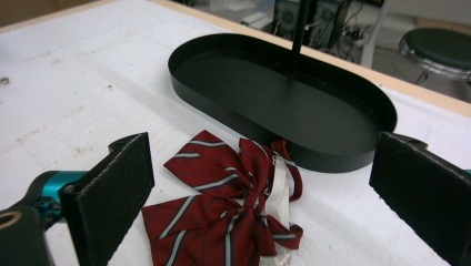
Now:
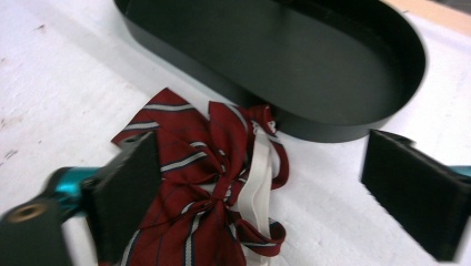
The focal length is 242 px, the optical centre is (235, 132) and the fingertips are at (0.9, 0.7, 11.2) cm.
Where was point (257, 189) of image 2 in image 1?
[279, 198]
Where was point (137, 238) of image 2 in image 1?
[184, 236]
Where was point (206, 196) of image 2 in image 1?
[238, 206]
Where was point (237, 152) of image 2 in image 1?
[261, 174]
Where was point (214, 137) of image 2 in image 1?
[244, 163]
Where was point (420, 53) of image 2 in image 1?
[392, 111]
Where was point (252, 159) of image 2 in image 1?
[274, 179]
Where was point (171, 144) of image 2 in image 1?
[209, 169]
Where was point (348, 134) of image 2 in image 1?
[345, 165]
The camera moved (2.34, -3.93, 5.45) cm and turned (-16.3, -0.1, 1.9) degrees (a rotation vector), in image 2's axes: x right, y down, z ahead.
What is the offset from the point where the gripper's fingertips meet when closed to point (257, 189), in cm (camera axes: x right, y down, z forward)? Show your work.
Same point in image 1: (279, 198)
Lens distortion: small
Corrected for the turn = (279, 198) rotated by (16.3, 0.1, -1.9) degrees = (279, 126)
Parallax in y = 126 - 189 = -63 px
Pixels from centre = 126 - 132 = -6 px
Depth = (focal length * move down - pixels from centre * move ahead) / parallax = (242 * (-3.93) - (-6) * 5.45) / (-63) = (-951.06 - (-32.7)) / (-63) = -918.36 / (-63) = 14.6 cm
Right of the camera = (x - centre x) * depth / focal length = (257 - 235) * 14.6 / 242 = 1.3 cm
Down from the camera = (y - centre y) * depth / focal length = (189 - 132) * 14.6 / 242 = 3.4 cm
Offset = (right, down, depth) - fingertips = (1.3, 3.4, 14.6) - (0.9, 0.7, 11.2) = (0.4, 2.7, 3.4) cm
Between the fingers? no
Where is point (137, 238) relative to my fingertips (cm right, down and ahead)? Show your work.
Same point in image 1: (184, 236)
Lens distortion: small
Corrected for the turn = (184, 236) rotated by (16.3, 0.1, -1.9) degrees = (190, 163)
Parallax in y = 163 - 238 = -75 px
Pixels from centre = 163 - 132 = 31 px
Depth = (focal length * move down - pixels from centre * move ahead) / parallax = (242 * (-3.93) - 31 * 5.45) / (-75) = (-951.06 - 168.95) / (-75) = -1120.01 / (-75) = 14.9 cm
Right of the camera = (x - centre x) * depth / focal length = (137 - 235) * 14.9 / 242 = -6.0 cm
Down from the camera = (y - centre y) * depth / focal length = (238 - 132) * 14.9 / 242 = 6.5 cm
Offset = (right, down, depth) - fingertips = (-6.0, 6.5, 14.9) - (0.9, 0.7, 11.2) = (-6.9, 5.8, 3.7) cm
Between the fingers? no
